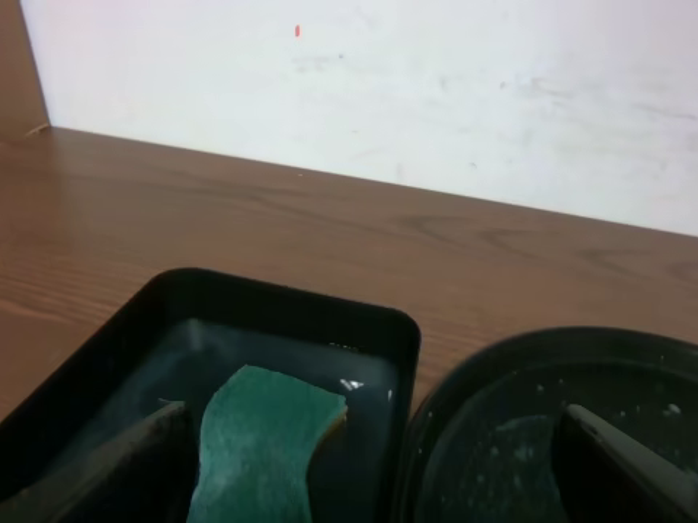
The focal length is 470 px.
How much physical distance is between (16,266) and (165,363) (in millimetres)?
183

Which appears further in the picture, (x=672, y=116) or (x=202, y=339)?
(x=672, y=116)

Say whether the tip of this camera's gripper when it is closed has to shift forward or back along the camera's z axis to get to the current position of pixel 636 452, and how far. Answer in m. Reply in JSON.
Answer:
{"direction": "back", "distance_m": 0.025}

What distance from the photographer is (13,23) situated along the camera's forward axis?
587 mm

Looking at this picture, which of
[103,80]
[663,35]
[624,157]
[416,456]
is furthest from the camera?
[103,80]

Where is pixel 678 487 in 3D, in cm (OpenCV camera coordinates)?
(4.4, 3.0, 6.0)

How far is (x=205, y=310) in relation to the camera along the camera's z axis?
354 mm

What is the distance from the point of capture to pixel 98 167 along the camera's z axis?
1.896ft

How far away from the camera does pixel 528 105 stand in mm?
521

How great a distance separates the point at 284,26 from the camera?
0.526 metres

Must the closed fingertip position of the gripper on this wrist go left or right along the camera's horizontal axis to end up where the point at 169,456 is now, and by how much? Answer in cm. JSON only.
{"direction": "left", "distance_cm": 3.7}

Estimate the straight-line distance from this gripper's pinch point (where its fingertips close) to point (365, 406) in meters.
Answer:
0.215

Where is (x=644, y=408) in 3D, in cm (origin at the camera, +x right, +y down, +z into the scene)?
(20.3, 10.1, 31.0)

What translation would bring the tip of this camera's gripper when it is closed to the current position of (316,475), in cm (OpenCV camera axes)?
(-2.2, 8.3, 16.4)

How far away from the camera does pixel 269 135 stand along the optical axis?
23.59 inches

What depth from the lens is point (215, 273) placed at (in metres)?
0.341

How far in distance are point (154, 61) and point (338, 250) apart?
345mm

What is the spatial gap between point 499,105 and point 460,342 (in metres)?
0.302

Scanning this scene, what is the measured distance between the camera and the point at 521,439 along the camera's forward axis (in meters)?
0.283

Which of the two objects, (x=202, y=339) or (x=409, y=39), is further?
(x=409, y=39)

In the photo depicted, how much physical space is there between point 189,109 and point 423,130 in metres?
0.296

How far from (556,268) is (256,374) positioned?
1.079 feet

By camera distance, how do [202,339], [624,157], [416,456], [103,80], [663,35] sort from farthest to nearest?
[103,80]
[624,157]
[663,35]
[202,339]
[416,456]

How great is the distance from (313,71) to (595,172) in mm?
354

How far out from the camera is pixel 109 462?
70 mm

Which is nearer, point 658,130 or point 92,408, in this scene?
point 92,408

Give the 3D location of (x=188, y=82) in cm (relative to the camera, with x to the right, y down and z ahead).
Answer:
(-19.5, -22.0, 58.7)
